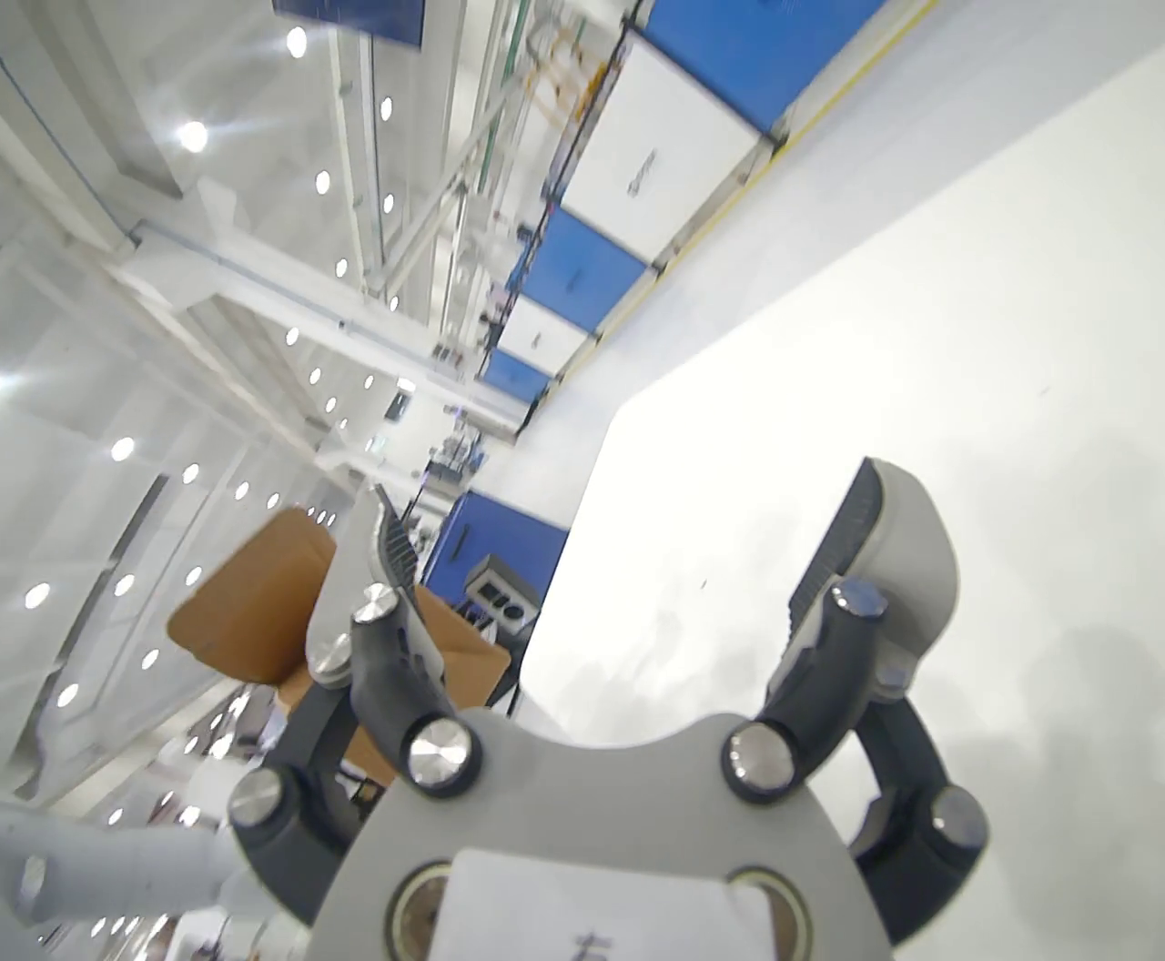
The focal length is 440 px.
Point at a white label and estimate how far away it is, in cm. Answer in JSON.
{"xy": [503, 909], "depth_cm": 4.3}
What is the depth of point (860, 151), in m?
2.028
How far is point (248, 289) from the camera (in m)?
4.214
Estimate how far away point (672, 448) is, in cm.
67.4
